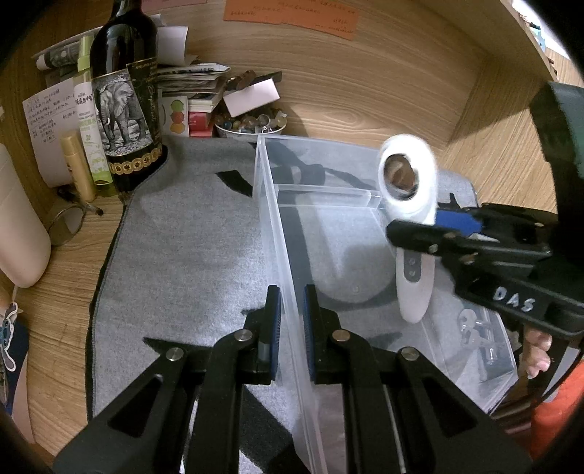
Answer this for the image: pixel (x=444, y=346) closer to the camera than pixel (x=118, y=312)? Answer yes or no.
no
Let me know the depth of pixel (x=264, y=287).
179 mm
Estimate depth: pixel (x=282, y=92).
321 mm
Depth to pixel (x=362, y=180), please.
249 mm
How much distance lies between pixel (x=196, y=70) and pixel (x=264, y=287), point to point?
253 mm
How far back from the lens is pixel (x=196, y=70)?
192 mm
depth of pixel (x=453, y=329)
174 mm
